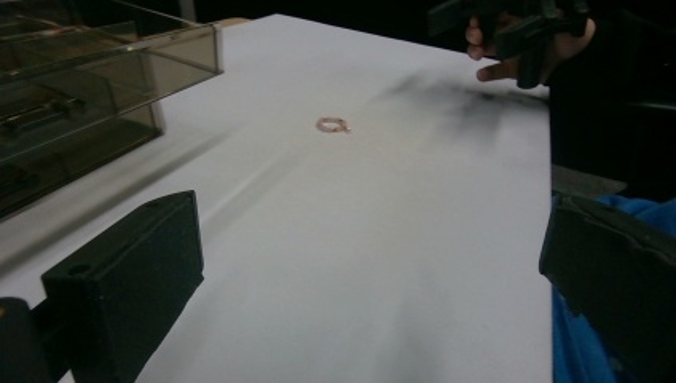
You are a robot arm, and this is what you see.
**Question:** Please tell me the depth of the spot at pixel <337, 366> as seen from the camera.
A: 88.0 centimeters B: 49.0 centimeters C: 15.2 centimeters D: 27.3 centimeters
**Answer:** C

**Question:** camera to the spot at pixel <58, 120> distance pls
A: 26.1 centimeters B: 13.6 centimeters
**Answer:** B

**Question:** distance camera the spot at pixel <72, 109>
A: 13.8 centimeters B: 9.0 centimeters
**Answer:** A

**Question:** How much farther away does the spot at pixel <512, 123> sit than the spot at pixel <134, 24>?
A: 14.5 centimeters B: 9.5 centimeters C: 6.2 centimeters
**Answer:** A

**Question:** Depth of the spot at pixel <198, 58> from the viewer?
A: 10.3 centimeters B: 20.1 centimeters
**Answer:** B

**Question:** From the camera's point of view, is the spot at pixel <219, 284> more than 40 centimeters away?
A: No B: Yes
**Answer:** A

